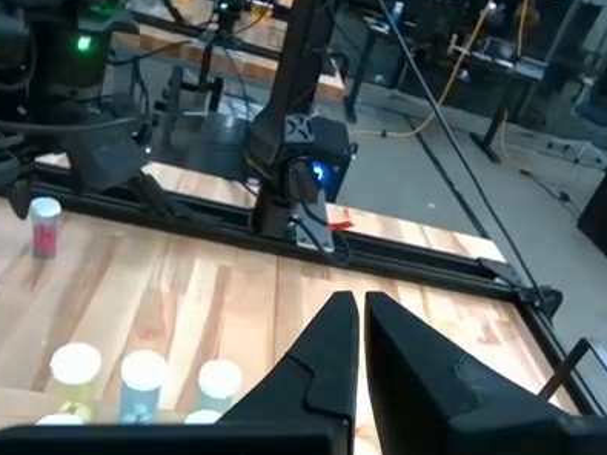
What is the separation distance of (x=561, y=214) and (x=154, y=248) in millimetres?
3499

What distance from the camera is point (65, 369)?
0.965 feet

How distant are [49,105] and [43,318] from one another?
0.627ft

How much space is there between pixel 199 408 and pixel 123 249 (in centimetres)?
30.5

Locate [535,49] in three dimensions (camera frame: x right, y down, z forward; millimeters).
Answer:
(1861, -1421, 3938)

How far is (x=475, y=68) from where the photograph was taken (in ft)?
12.940

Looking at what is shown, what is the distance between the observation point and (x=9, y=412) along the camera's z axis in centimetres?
32.6

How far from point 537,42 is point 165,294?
4205 mm

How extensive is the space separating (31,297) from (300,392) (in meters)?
0.489

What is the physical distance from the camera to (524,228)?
305.4 cm

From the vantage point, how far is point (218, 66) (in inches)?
57.78

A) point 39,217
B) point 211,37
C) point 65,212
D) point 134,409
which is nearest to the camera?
point 134,409

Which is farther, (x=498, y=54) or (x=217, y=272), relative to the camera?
(x=498, y=54)

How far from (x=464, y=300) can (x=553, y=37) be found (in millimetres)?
4004

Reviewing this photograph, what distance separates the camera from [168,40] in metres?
1.443

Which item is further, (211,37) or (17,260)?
(211,37)

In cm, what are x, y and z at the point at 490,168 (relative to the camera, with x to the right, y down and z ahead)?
(149.7, -47.2, 394.0)

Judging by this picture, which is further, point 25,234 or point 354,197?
point 354,197

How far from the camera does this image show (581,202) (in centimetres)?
370.2

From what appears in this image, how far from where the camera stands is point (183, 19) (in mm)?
1541

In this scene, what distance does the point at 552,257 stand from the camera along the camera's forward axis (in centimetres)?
280.4

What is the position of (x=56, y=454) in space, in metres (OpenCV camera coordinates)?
(-0.017, 0.015, 0.034)

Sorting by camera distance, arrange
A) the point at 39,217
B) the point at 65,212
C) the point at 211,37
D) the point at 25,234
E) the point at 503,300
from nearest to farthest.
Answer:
the point at 39,217, the point at 25,234, the point at 65,212, the point at 503,300, the point at 211,37
